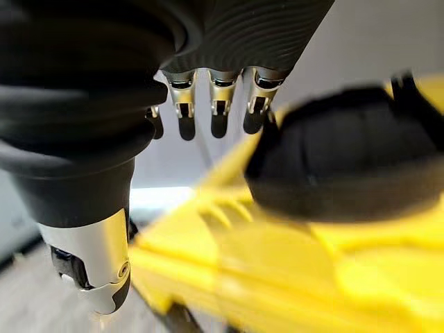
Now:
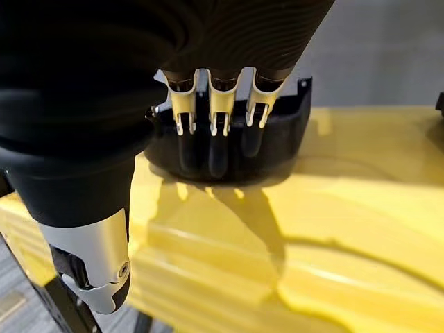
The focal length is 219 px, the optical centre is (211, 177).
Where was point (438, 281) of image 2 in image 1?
out of view
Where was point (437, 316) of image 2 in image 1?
out of view
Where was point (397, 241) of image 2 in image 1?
out of view
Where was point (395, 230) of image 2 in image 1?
out of view
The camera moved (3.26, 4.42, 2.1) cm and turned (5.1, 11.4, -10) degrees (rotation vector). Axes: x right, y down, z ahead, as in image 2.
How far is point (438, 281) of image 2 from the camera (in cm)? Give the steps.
Match in image 1: out of view, so can't triangulate
Estimated depth: about 9.7 cm
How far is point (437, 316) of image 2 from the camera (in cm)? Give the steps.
Match in image 1: out of view, so can't triangulate
Estimated depth: about 8.3 cm
